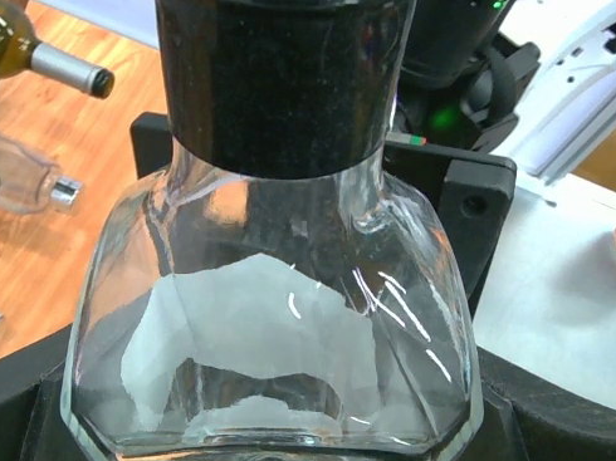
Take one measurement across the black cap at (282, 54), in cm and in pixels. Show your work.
True size ≈ 3.1 cm
Edges: (161, 54), (401, 54)
Size in pixels = 401 - 161 = 240 px
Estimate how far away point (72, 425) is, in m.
0.08
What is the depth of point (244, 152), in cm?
7.3
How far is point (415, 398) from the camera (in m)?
0.08
